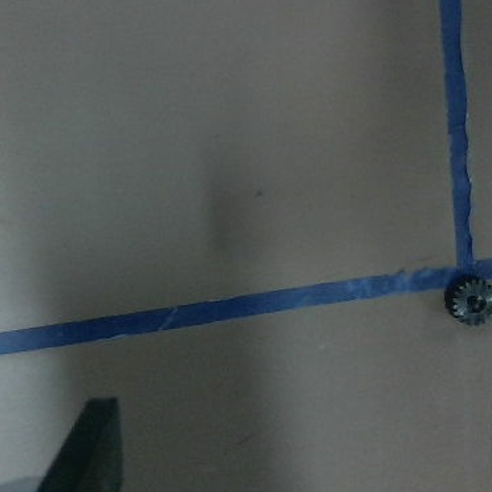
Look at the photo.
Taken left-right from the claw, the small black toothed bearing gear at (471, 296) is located 3.3in right.
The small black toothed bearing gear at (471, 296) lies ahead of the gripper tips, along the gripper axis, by 4.6in.
